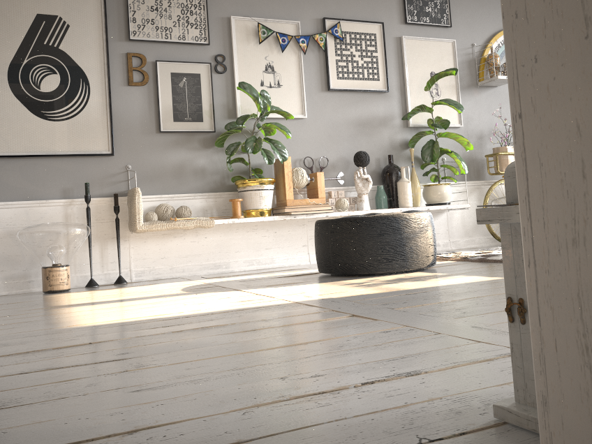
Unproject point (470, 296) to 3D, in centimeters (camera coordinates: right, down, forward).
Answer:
(66, 28, 234)

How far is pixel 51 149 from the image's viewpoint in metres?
4.14

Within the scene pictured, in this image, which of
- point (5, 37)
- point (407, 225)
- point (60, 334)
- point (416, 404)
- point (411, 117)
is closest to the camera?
point (416, 404)

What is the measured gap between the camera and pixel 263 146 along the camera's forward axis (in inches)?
188

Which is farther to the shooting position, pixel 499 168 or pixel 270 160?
pixel 499 168

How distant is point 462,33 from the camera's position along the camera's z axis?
5607mm

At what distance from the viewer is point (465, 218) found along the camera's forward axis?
18.2 feet

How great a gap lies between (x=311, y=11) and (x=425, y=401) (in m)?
4.41

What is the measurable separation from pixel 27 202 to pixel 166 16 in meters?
1.65

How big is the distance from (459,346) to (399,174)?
3.67m

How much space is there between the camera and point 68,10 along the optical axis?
13.8 ft

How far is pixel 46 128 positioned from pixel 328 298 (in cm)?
256

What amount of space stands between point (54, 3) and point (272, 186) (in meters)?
1.95

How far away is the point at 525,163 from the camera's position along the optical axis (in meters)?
0.56

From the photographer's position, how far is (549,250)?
0.54m

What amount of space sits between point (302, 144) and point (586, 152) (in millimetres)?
4455

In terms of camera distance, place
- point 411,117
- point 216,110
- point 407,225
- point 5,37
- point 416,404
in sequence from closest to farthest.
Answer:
point 416,404, point 407,225, point 5,37, point 216,110, point 411,117

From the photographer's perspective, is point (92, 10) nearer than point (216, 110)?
Yes

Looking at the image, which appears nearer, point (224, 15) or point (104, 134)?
point (104, 134)

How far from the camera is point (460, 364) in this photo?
1301mm

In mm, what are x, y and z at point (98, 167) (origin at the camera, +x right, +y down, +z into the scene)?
(-1367, -381, 4283)

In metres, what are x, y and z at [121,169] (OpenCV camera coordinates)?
(-1.23, -0.37, 4.34)

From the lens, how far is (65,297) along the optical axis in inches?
139
